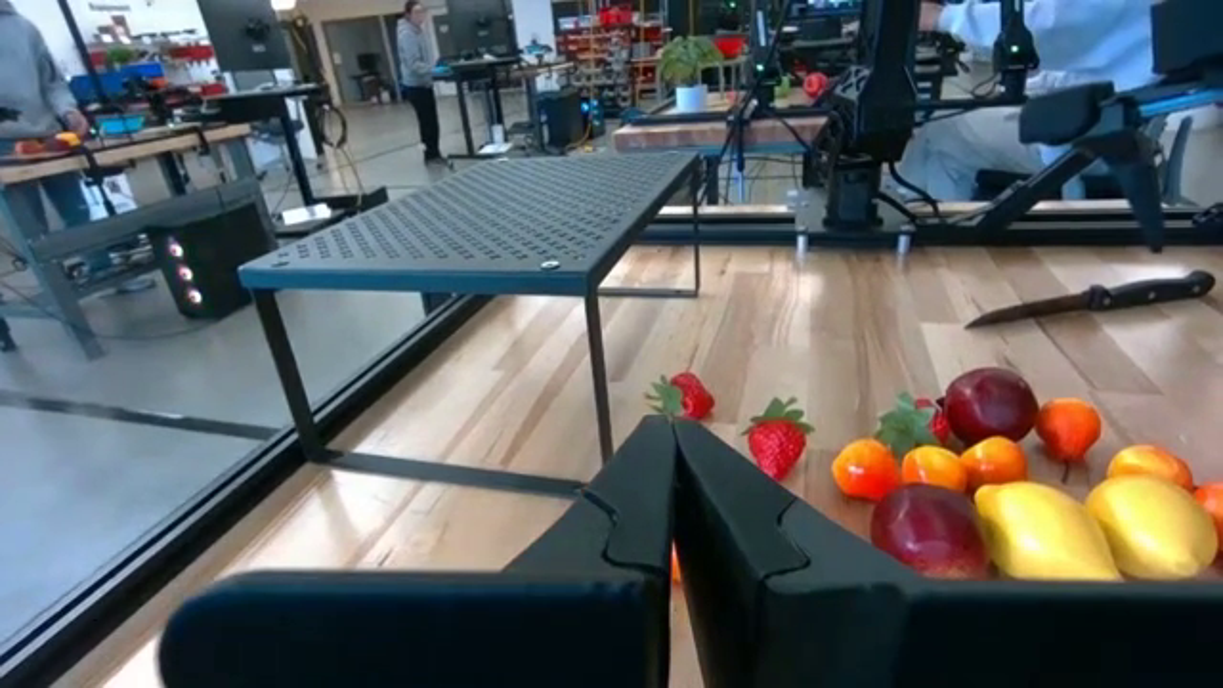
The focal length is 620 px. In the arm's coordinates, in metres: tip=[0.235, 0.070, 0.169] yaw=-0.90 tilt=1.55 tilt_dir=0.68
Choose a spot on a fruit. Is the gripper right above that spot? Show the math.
Fruit: pixel (1046, 543)
Going straight down, the gripper lands: below the picture
Error right in the picture ≈ 0.163 m
Error up in the picture ≈ 0.122 m
Picture right, in the arm's axes = (cos(yaw), sin(yaw)) = (cos(-0.90), sin(-0.90)) = (0.622, -0.783)
Picture up, in the arm's axes = (-sin(yaw), cos(yaw)) = (0.783, 0.622)
Move = error right × picture right + error up × picture up = 0.163 × (0.622, -0.783) + 0.122 × (0.783, 0.622) = (0.197, -0.052) m
New position = tip + move = (0.235, 0.070) + (0.197, -0.052) = (0.432, 0.018) m
Distance to move = √(0.197² + (-0.052)²) = 0.204 m
Lined up (within 0.02 m)? 0.204 ≥ 0.02, so no
